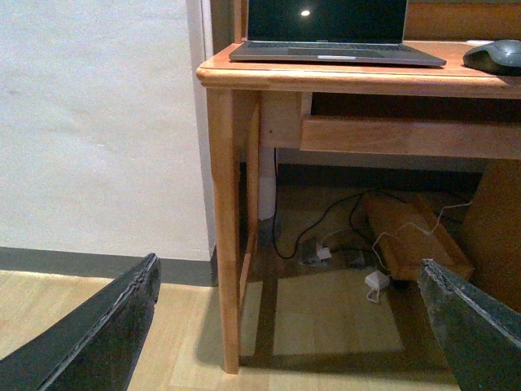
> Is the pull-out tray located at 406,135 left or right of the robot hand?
Right, no doubt.
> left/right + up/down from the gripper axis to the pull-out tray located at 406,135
You'd move 189 mm to the right and 73 mm down.
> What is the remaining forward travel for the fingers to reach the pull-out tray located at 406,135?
It's 343 mm.
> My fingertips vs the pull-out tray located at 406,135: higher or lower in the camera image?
In the camera image, the fingertips appear lower than the pull-out tray located at 406,135.
